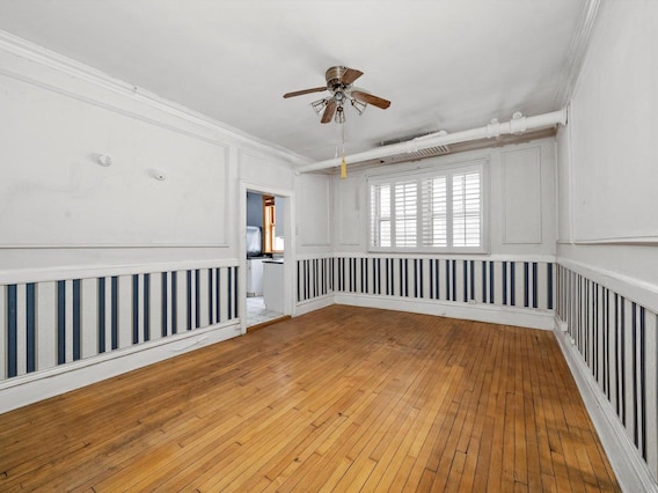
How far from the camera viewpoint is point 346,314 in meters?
4.93

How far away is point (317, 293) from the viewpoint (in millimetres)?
5449

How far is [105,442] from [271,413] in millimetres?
1018

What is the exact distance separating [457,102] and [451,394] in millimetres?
3003

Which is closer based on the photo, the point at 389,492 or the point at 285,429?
the point at 389,492

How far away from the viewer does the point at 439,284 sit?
181 inches

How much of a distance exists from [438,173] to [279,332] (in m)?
3.59

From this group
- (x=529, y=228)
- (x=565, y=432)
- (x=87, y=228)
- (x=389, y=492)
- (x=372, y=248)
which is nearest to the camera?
(x=389, y=492)

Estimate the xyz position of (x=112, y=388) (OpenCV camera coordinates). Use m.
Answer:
(-1.88, 1.25, 2.55)

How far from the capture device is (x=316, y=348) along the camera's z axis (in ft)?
10.9

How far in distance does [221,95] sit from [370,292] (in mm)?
3964

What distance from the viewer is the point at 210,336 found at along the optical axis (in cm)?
360

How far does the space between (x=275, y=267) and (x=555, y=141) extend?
473 cm

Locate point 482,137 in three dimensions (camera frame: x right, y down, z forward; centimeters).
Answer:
(190, -135, 334)

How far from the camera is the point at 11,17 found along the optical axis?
2.07m

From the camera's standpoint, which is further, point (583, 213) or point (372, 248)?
point (372, 248)

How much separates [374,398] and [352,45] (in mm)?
2822

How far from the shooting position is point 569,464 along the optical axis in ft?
4.82

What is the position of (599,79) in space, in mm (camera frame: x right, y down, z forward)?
(1792, -1105, 1745)

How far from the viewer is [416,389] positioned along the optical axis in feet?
7.60

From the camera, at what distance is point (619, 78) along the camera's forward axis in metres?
1.42

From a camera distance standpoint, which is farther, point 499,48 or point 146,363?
point 146,363

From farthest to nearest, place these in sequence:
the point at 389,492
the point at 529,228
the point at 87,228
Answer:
the point at 529,228 > the point at 87,228 > the point at 389,492
